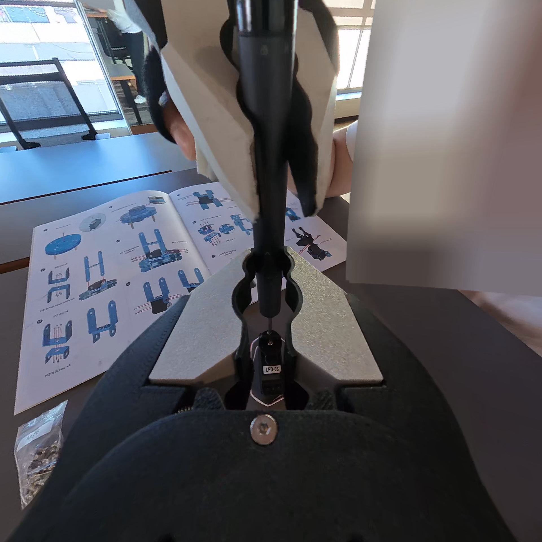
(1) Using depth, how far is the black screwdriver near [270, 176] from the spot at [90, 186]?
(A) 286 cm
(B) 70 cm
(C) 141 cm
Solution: C
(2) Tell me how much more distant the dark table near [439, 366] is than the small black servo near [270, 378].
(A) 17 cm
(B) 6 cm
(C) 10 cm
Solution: B
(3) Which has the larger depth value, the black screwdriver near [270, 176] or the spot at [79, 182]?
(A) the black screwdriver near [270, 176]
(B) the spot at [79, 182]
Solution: B
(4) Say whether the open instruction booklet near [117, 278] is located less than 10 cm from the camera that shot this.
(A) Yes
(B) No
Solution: B
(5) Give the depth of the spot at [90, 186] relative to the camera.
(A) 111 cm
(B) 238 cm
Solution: A
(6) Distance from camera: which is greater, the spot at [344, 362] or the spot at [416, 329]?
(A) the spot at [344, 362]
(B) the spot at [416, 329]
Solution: B
